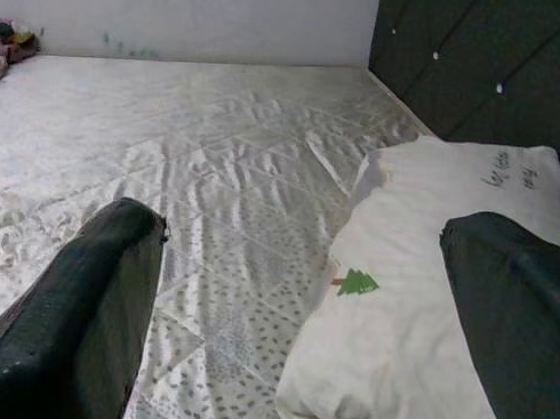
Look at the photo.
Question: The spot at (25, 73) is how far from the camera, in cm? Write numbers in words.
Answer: One hundred twenty-three centimetres

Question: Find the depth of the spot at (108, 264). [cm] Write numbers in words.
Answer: Seven centimetres

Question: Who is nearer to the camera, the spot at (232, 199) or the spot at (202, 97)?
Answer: The spot at (232, 199)

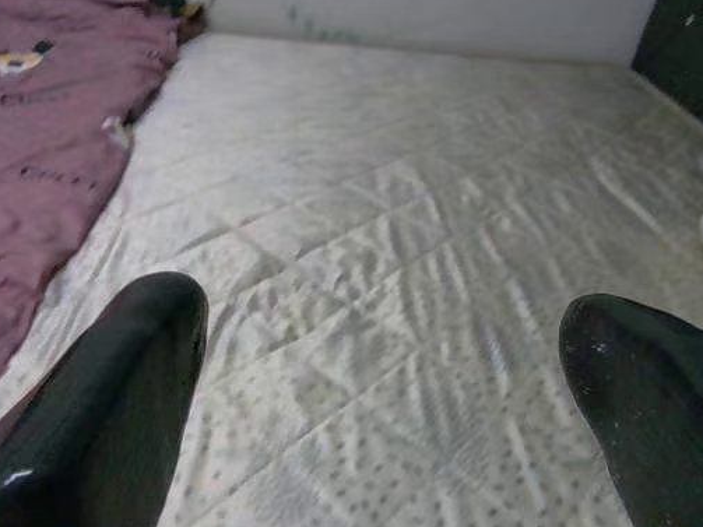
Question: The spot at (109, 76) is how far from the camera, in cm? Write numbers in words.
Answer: Ninety-six centimetres

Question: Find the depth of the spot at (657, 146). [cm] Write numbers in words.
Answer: One hundred six centimetres

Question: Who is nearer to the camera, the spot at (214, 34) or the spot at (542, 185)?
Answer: The spot at (542, 185)

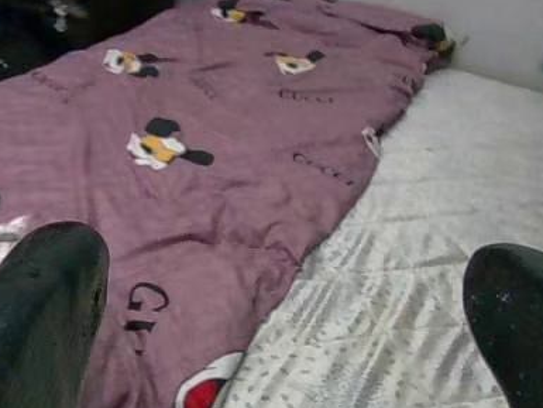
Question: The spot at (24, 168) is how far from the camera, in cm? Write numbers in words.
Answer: Seventy-two centimetres

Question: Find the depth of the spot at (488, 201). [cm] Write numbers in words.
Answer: Eighty-five centimetres

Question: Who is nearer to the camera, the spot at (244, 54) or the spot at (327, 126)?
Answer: The spot at (327, 126)

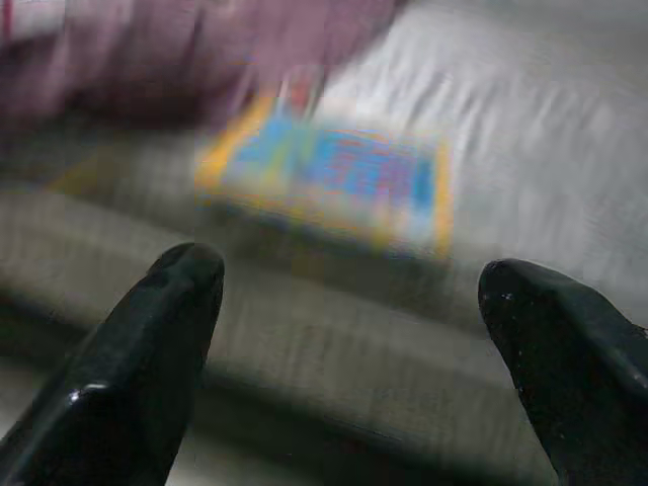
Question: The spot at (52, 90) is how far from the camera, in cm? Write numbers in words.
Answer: Twenty-seven centimetres

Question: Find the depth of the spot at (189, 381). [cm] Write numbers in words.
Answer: Eight centimetres

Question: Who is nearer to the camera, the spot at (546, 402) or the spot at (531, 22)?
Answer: The spot at (546, 402)

